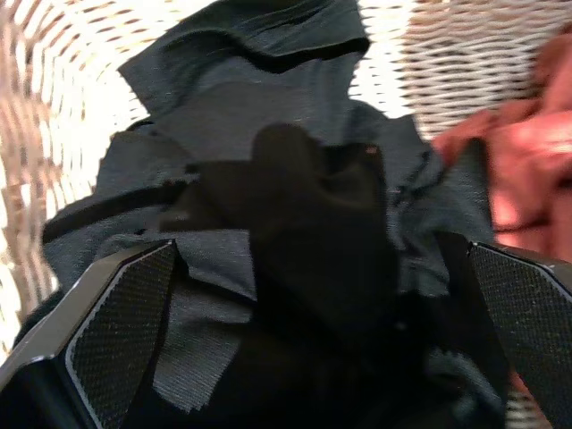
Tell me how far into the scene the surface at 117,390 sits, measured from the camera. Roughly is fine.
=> The camera is 0.08 m from the surface at 117,390.
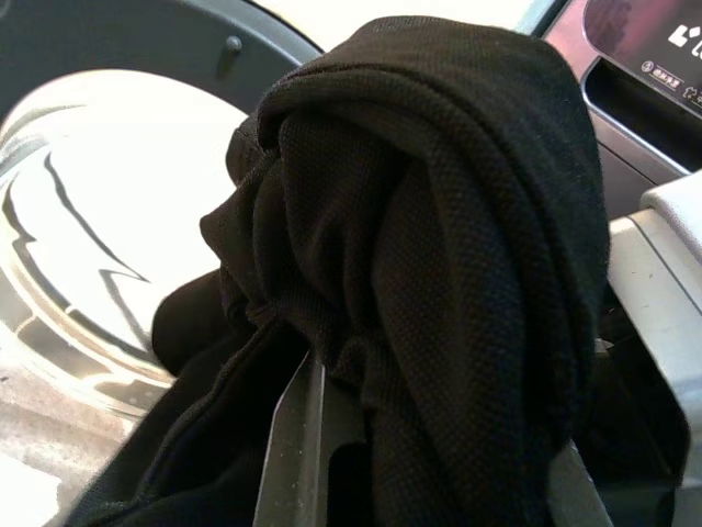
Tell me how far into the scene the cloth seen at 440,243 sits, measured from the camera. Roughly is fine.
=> The camera is 0.07 m from the cloth seen at 440,243.
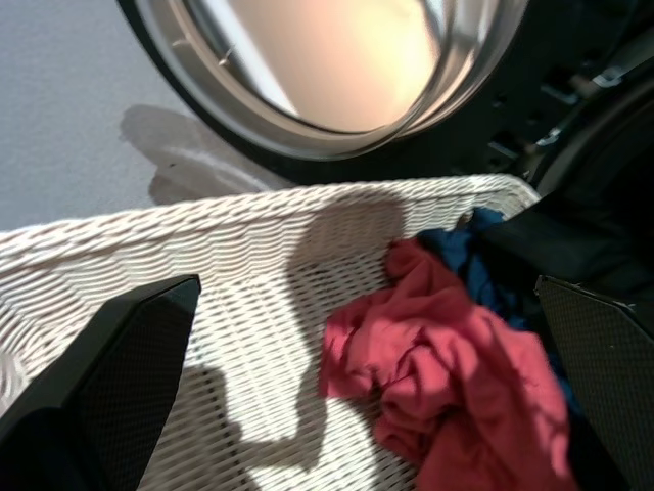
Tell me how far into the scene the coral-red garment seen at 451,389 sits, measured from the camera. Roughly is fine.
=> The camera is 0.24 m from the coral-red garment seen at 451,389.
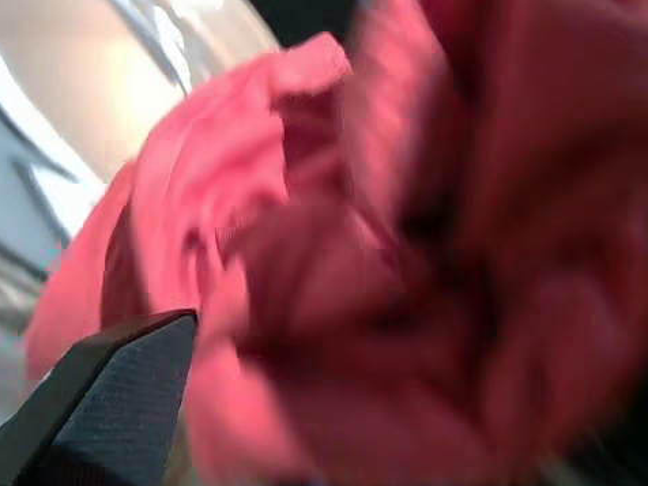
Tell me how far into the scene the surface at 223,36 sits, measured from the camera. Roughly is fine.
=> The camera is 0.28 m from the surface at 223,36.
